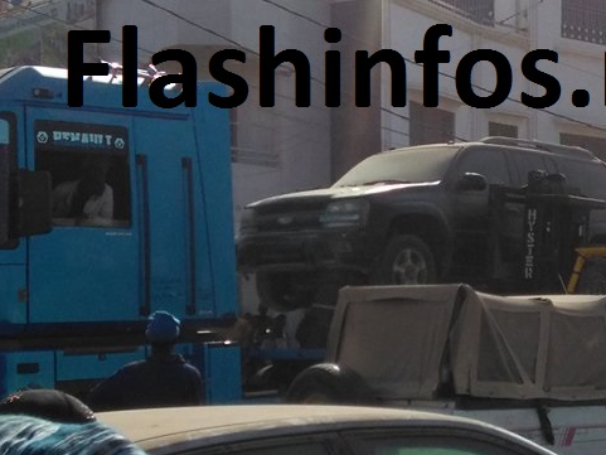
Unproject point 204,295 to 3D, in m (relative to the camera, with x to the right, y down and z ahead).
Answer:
(-0.73, 0.51, 10.14)

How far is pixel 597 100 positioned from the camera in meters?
36.0

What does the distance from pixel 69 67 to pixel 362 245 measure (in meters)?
3.02

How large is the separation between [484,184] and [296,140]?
17.1 metres

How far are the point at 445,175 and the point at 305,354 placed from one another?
2258mm

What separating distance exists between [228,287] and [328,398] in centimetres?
261

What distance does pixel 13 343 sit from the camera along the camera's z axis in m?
9.32

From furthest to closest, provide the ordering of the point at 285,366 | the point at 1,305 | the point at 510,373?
the point at 285,366, the point at 1,305, the point at 510,373

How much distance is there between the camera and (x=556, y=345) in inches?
308

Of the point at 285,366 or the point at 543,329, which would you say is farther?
the point at 285,366

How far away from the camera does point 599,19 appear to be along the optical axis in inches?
1439

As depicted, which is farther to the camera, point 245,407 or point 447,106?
point 447,106

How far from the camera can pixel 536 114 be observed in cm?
3419

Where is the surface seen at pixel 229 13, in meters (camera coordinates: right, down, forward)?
(-1.44, -4.25, 27.14)

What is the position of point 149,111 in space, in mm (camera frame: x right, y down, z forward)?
(-1109, -836, 9885)

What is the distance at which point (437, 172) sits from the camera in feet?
40.2

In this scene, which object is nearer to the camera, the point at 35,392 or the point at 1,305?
the point at 35,392

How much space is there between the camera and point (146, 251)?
985 cm

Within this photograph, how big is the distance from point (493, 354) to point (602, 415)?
718 millimetres

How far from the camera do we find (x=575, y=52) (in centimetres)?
3546

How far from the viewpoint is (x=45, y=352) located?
30.6 feet

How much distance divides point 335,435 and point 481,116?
29147 mm

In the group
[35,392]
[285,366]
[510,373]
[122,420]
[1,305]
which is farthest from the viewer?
[285,366]
